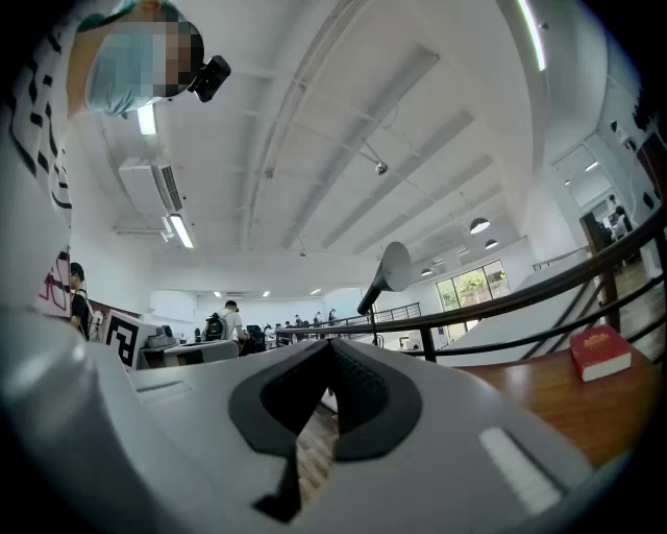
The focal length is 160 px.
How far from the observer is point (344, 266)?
663.0 cm

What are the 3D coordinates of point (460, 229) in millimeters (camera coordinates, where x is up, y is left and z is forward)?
(1396, -5538, 5430)

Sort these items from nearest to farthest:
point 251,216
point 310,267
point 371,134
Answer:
point 371,134, point 251,216, point 310,267

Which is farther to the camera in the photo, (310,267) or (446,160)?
(310,267)

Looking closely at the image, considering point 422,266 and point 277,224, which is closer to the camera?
point 277,224

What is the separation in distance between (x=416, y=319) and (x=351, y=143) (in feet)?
10.528

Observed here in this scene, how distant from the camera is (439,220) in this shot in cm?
521.3

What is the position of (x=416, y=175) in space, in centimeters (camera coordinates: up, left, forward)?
(227.1, -228.2, 347.8)

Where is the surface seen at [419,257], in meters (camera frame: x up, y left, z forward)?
(0.302, -4.545, 7.228)

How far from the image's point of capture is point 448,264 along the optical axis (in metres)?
6.266

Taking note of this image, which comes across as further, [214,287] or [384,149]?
[214,287]

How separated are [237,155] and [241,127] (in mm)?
562

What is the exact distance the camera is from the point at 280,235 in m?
5.130

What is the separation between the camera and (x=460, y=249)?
229.44 inches

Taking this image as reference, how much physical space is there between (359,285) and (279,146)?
5.805 m

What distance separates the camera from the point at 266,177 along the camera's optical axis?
282.3 centimetres

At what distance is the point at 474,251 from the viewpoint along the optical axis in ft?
17.677

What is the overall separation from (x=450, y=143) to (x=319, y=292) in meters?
6.652

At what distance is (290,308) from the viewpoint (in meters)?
6.345

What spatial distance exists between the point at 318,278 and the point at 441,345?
7006 millimetres

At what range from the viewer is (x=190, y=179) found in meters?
2.354

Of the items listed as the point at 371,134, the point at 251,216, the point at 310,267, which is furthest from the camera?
the point at 310,267

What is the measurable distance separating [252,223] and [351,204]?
2859mm
